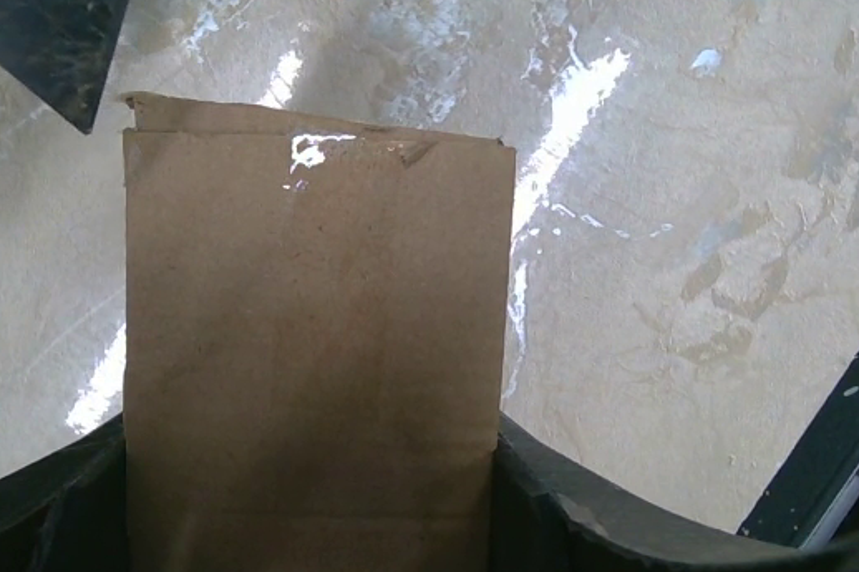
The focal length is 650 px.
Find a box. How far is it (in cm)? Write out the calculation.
Position in the image: (310, 390)
Edges: (125, 390), (499, 390)
Apparent size = 499 - 125 = 374 px
Actual size ~ 6.0 cm
Depth = focal length * actual size / apparent size = 650 * 6.0 / 374 = 10.4 cm
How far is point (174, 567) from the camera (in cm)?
10.6
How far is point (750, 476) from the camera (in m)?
0.235
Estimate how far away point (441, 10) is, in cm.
20.6
